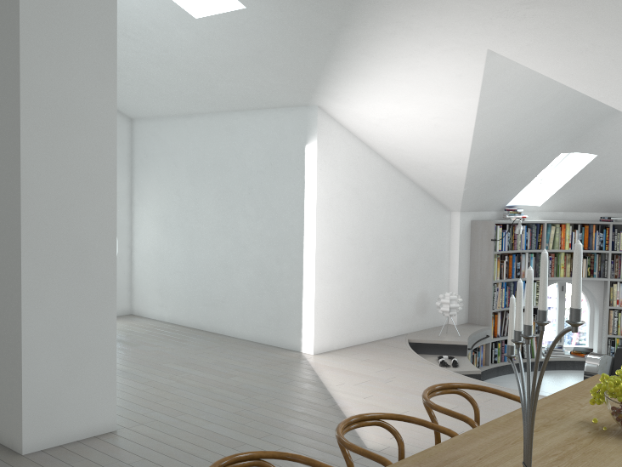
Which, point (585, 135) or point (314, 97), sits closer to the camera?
point (314, 97)

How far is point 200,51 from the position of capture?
24.3ft

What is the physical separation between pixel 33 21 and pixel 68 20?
246mm

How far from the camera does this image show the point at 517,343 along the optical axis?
2577mm

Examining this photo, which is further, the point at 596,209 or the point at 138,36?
the point at 596,209

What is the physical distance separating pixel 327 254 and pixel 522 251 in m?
3.31

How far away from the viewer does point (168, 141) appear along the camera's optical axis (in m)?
9.54

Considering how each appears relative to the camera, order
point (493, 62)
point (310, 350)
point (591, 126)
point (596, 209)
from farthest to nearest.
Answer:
point (596, 209)
point (591, 126)
point (310, 350)
point (493, 62)

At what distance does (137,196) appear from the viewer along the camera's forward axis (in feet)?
33.0

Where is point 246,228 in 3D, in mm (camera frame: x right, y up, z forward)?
(-731, 58, 8602)

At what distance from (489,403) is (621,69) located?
285 cm

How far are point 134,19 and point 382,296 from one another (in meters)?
4.08

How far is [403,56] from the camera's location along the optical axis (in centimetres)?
630

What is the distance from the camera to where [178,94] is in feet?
28.5

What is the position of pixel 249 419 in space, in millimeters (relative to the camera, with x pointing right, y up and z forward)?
(-468, -1417, 5747)

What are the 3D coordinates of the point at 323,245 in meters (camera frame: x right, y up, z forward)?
(0.13, -0.13, 7.98)

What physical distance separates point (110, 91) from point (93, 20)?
480 millimetres

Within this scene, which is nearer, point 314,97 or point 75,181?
point 75,181

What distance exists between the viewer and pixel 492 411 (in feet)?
19.9

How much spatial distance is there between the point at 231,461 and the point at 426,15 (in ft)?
12.6

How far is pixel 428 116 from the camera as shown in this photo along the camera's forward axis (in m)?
7.27

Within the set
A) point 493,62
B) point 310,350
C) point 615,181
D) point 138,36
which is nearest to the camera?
point 493,62

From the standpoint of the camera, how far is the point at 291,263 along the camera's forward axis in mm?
8139
